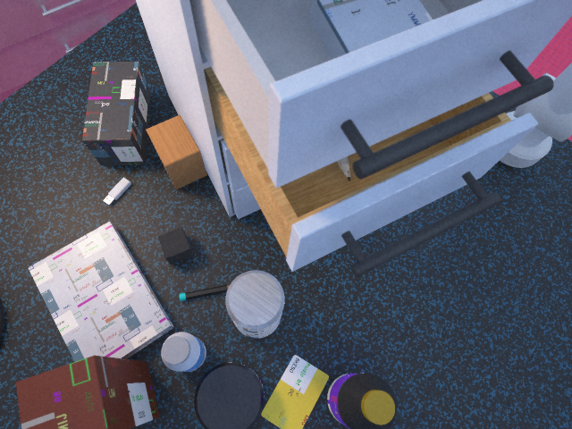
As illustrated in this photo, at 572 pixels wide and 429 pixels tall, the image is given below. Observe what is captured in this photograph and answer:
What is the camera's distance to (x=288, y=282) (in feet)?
1.952

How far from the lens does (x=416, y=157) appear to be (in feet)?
1.383

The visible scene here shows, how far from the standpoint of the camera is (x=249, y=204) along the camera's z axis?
23.14 inches

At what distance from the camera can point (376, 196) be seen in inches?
11.75

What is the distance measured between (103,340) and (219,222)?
0.722ft

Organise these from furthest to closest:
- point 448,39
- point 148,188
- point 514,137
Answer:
point 148,188, point 514,137, point 448,39

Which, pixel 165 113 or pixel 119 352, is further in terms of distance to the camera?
pixel 165 113

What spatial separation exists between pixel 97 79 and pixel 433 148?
48.6cm

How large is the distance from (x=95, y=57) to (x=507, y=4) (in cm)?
68.7

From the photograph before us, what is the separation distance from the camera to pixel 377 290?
0.596 m

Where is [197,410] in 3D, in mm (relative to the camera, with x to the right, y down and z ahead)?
(-105, 234, 499)

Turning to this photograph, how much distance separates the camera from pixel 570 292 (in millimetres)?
608

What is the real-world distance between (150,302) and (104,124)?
0.843ft

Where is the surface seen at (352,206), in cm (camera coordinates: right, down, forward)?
(4.7, -0.5, 29.5)

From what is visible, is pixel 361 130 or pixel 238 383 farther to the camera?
pixel 238 383

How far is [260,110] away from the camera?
9.61 inches

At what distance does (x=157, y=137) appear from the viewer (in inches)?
22.92
